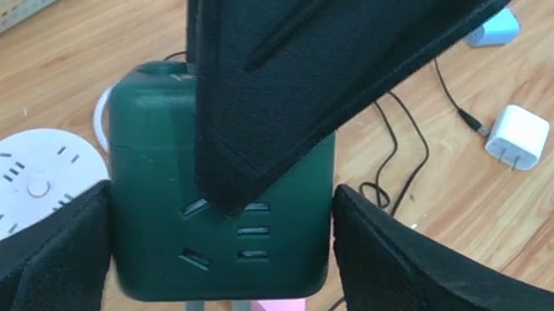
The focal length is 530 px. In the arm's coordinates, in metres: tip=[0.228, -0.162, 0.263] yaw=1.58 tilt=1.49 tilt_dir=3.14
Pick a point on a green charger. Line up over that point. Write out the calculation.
Green charger: at (194, 255)
Going straight down, the gripper lands at: (221, 190)
Offset right in the image ≈ -0.007 m
Offset up in the image ≈ -0.022 m
Image right, in the arm's axes = (cos(yaw), sin(yaw)) = (cos(1.58), sin(1.58)) = (-0.009, 1.000)
Image up, in the arm's axes = (-sin(yaw), cos(yaw)) = (-1.000, -0.009)
Move = offset right × image right + offset up × image up = -0.007 × (-0.009, 1.000) + (-0.022) × (-1.000, -0.009) = (0.022, -0.007) m
Target = tip + move = (0.228, -0.162) + (0.022, -0.007) = (0.250, -0.169) m
Distance to move = √(0.022² + (-0.007)²) = 0.023 m
Lined up before moving (within 0.02 m)? 0.023 ≥ 0.02, so no
